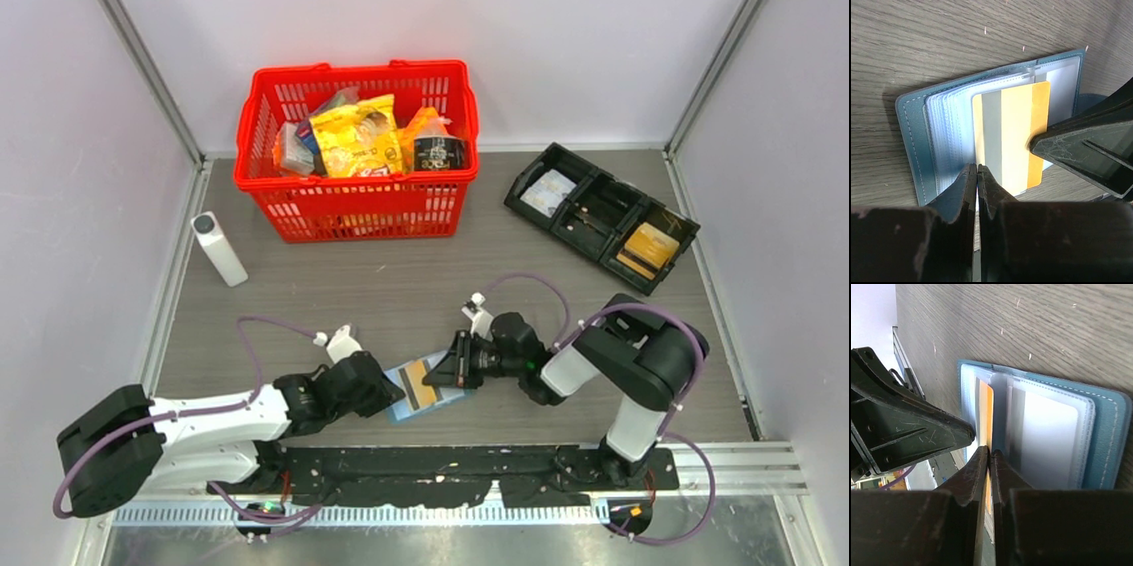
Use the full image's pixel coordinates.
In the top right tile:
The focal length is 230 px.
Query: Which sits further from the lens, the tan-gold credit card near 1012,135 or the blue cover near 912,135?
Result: From the camera's viewpoint, the farther of the blue cover near 912,135 and the tan-gold credit card near 1012,135 is the tan-gold credit card.
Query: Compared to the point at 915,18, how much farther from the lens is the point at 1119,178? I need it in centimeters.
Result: Taking the point at 915,18 as the reference, the point at 1119,178 is farther away by 7.5 centimeters.
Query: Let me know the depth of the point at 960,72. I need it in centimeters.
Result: Measured from the camera, the point at 960,72 is 12.8 centimeters away.
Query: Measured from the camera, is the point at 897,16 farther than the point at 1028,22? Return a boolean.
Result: false
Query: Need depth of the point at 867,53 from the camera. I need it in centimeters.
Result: The camera is separated from the point at 867,53 by 9.5 centimeters.
